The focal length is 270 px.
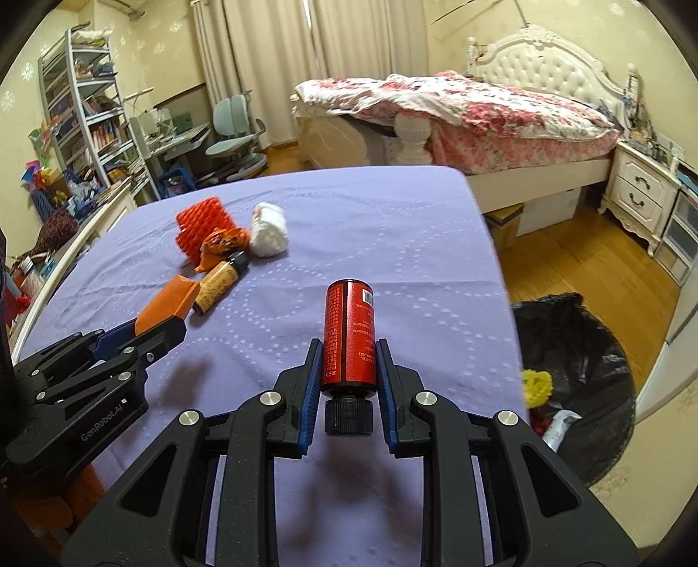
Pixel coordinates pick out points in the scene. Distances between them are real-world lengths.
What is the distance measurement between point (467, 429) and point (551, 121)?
1185mm

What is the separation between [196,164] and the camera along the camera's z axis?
2.31 meters

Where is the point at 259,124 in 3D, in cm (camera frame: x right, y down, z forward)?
(-80.8, -140.9, 201.7)

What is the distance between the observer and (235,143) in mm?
1922

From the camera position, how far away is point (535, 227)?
111.1 cm

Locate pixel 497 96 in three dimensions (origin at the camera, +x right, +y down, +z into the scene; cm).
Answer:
(65.8, -82.9, 85.3)

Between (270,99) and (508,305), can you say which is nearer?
(508,305)

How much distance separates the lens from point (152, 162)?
4.903ft

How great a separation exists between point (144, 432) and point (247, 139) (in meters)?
2.38

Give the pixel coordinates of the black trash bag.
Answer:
(589,362)

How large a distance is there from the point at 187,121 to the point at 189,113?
0.295 feet

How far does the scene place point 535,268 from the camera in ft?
3.18

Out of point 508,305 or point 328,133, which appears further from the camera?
point 328,133

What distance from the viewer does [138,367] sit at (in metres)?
0.10

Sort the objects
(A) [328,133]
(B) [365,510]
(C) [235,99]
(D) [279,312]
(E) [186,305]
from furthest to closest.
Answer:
(C) [235,99] → (A) [328,133] → (D) [279,312] → (E) [186,305] → (B) [365,510]

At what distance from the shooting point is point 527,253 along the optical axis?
3.402ft

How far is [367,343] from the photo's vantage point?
0.11 metres

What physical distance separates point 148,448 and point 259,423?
1.40 inches

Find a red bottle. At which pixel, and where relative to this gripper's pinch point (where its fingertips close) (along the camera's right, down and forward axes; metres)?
(349, 336), offset (-0.001, -0.014, -0.019)
